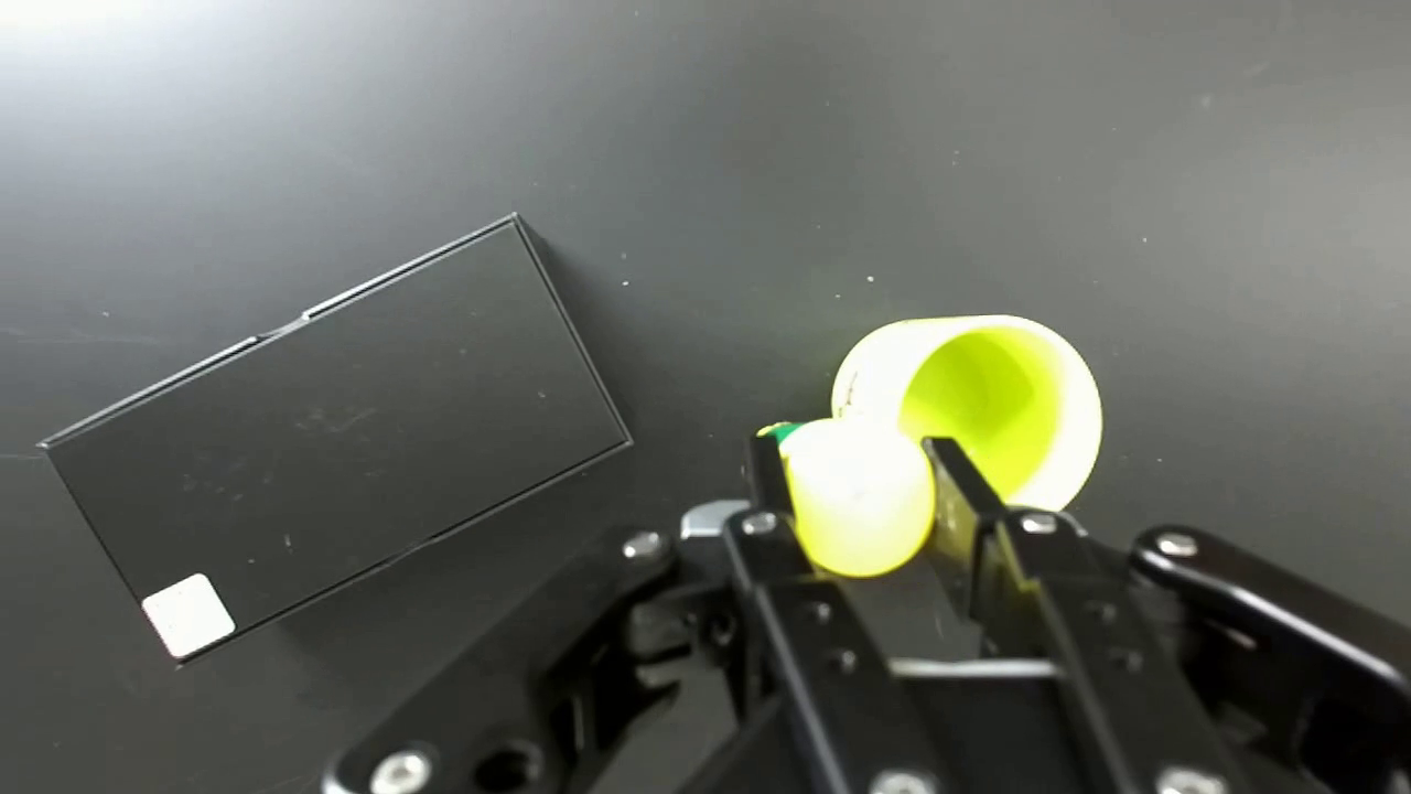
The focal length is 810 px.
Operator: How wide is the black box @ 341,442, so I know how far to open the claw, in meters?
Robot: Roughly 0.099 meters.
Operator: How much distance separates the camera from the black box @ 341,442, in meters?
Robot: I'd estimate 0.313 meters.
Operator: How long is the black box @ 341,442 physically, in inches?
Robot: About 7.8 inches.
